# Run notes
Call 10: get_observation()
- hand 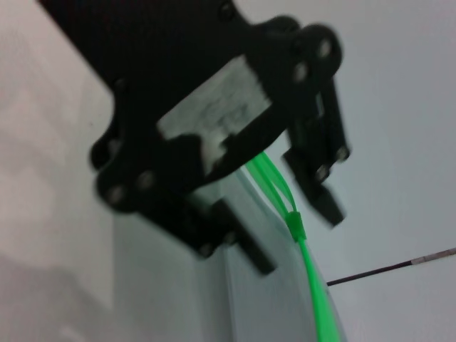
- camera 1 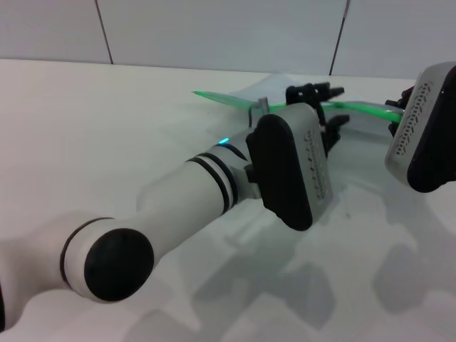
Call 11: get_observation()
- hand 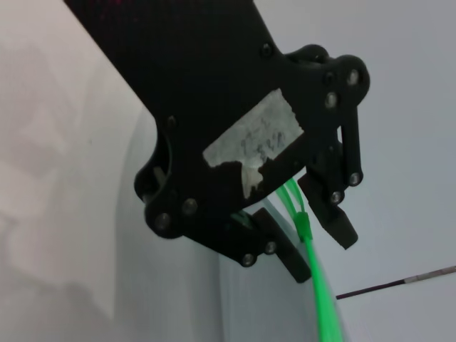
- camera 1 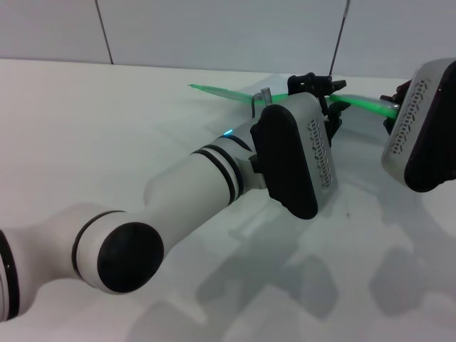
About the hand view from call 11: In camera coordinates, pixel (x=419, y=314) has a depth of 37 centimeters.
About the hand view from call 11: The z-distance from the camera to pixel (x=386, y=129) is 42 centimeters.
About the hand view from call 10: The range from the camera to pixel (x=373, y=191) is 41 centimeters.
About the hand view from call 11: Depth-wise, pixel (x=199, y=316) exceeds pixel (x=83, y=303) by 7 centimeters.
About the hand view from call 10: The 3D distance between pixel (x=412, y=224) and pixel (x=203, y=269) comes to 19 centimeters.
